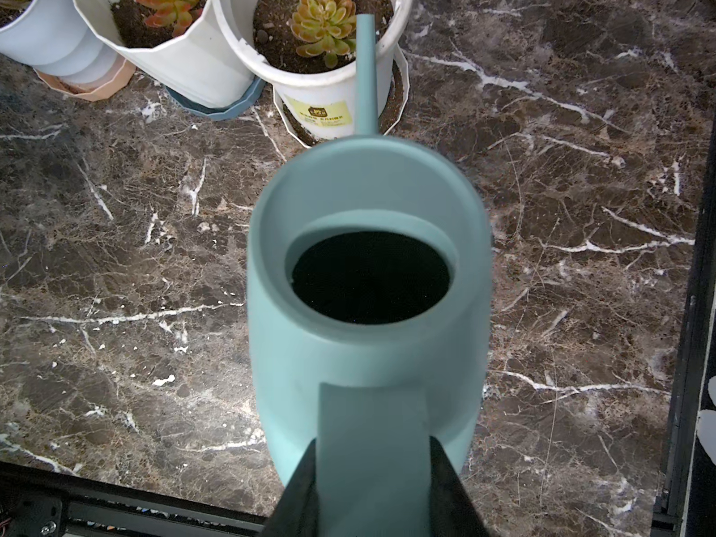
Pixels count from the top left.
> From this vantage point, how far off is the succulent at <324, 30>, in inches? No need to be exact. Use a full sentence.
In camera coordinates, the succulent at <324, 30> has a depth of 11 in.
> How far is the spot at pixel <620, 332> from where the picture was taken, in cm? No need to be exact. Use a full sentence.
The spot at pixel <620, 332> appears at a camera distance of 35 cm.
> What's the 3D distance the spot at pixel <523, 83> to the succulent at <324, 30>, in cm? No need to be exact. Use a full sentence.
The direct distance between the spot at pixel <523, 83> and the succulent at <324, 30> works out to 26 cm.
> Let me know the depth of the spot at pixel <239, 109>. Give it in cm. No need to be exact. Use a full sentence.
From where the picture was taken, the spot at pixel <239, 109> is about 39 cm away.
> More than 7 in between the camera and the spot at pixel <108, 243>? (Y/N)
Y
